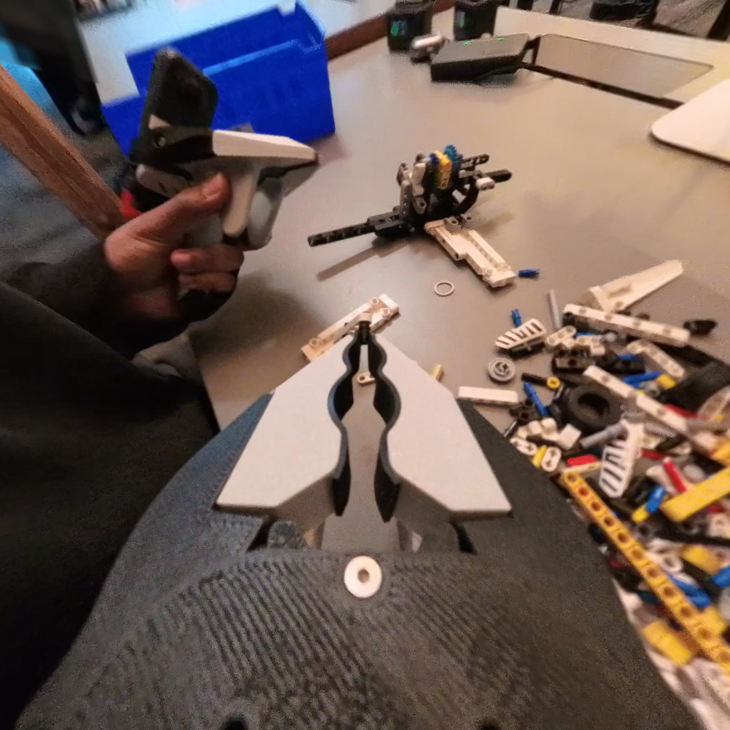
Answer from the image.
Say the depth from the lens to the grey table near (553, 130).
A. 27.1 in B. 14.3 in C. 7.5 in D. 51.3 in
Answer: B
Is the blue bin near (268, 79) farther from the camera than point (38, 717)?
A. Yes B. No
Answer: A
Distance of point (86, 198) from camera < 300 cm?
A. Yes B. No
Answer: A
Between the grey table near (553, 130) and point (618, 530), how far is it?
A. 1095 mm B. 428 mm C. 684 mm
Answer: B
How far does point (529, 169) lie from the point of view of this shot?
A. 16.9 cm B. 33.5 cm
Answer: B
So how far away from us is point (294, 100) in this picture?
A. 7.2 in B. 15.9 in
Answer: B
